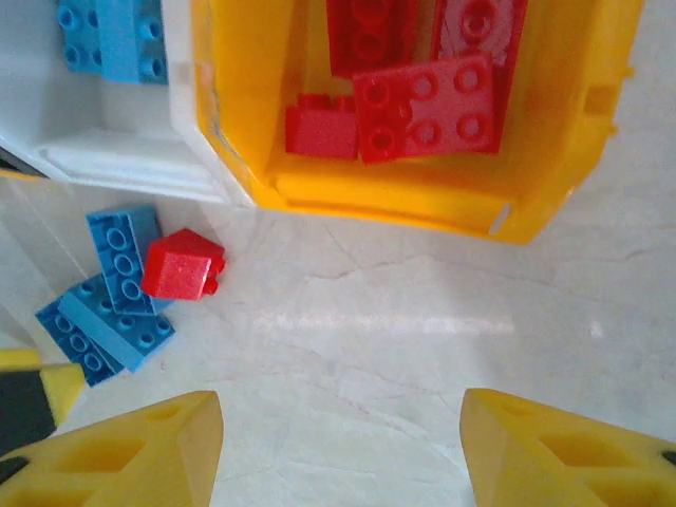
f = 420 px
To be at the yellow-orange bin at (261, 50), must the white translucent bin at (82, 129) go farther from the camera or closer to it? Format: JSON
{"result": "closer"}
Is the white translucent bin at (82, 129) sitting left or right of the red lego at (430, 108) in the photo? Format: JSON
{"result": "left"}
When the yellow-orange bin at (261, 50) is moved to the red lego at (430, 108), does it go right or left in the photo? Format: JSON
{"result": "right"}
